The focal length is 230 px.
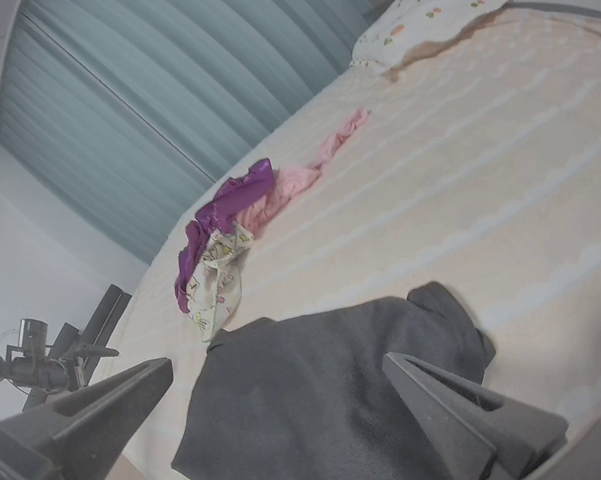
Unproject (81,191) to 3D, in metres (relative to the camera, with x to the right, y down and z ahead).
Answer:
(-2.289, -0.535, 1.768)

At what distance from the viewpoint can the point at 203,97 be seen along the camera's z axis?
133.1 cm

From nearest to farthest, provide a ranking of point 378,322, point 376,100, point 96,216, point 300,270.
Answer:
point 378,322, point 300,270, point 376,100, point 96,216

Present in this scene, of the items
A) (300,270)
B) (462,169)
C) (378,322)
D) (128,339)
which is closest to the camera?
(378,322)

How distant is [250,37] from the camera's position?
1.102 metres

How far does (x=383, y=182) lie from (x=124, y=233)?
110.07 inches

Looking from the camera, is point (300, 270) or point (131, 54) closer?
point (300, 270)

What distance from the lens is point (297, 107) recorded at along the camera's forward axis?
140.2 cm

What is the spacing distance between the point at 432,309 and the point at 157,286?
0.965 meters

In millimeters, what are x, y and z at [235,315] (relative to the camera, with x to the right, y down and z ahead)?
(-102, 121, 348)

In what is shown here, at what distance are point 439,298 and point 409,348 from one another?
4.2 cm

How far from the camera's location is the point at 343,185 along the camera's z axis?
372 mm

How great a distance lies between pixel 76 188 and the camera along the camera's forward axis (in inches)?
68.10

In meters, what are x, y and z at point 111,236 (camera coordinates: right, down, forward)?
(-2.229, -0.055, 2.198)

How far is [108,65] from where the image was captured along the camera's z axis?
1.062 m

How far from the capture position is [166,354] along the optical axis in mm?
419

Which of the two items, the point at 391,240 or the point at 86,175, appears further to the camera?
the point at 86,175

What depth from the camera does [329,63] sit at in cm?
122.3

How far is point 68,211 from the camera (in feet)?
6.108

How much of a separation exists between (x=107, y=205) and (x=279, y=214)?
2452 millimetres

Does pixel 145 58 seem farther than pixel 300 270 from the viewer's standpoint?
Yes

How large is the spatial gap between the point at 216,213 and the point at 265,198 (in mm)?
104

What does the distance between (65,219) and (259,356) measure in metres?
3.079
